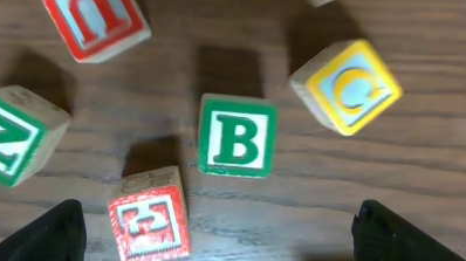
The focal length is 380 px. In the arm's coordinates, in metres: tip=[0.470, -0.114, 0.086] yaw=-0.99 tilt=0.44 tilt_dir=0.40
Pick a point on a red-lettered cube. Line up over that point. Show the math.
Red-lettered cube: pixel (148, 204)
Spot straight below the gripper: (202, 169)
Error right in the picture ≈ -0.022 m
Error up in the picture ≈ -0.015 m
Picture right, in the arm's axes = (cos(yaw), sin(yaw)) = (cos(-0.99), sin(-0.99)) = (0.549, -0.836)
Picture up, in the arm's axes = (-sin(yaw), cos(yaw)) = (0.836, 0.549)
Move = error right * picture right + error up * picture up = -0.022 * (0.549, -0.836) + (-0.015) * (0.836, 0.549) = (-0.025, 0.010) m
Goal = tip + move = (0.470, -0.114) + (-0.025, 0.010) = (0.445, -0.104) m
Length of the move = sqrt((-0.025)^2 + 0.010^2) = 0.027 m
Lined up to begin with (within 0.02 m)? 0.027 >= 0.02, so no
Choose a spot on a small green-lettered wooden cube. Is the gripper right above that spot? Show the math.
Small green-lettered wooden cube: pixel (239, 117)
Spot straight below the gripper: (202, 169)
Error right in the picture ≈ 0.015 m
Error up in the picture ≈ 0.020 m
Picture right, in the arm's axes = (cos(yaw), sin(yaw)) = (cos(-0.99), sin(-0.99)) = (0.549, -0.836)
Picture up, in the arm's axes = (-sin(yaw), cos(yaw)) = (0.836, 0.549)
Move = error right * picture right + error up * picture up = 0.015 * (0.549, -0.836) + 0.020 * (0.836, 0.549) = (0.025, -0.002) m
Goal = tip + move = (0.470, -0.114) + (0.025, -0.002) = (0.495, -0.116) m
Length of the move = sqrt(0.025^2 + (-0.002)^2) = 0.025 m
Lined up (within 0.02 m)? 0.025 >= 0.02, so no
